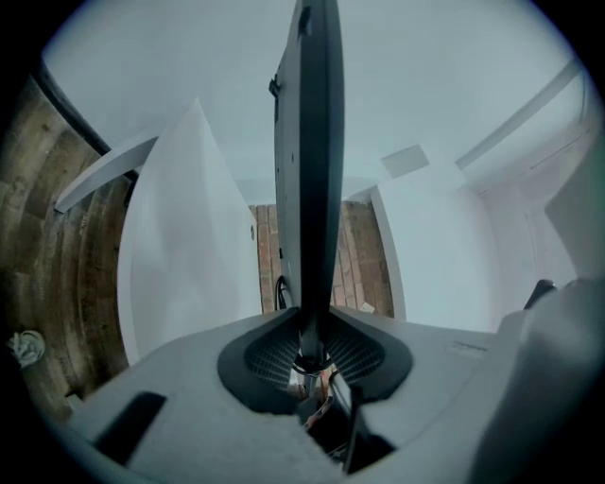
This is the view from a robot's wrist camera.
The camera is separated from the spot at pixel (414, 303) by 0.624 m.
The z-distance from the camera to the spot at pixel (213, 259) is 0.255 m.
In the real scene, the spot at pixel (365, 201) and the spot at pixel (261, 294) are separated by 0.861 m, point to point.
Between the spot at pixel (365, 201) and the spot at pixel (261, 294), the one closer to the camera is the spot at pixel (261, 294).
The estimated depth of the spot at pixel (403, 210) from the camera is 0.736 m.
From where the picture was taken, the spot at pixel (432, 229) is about 0.748 m away.
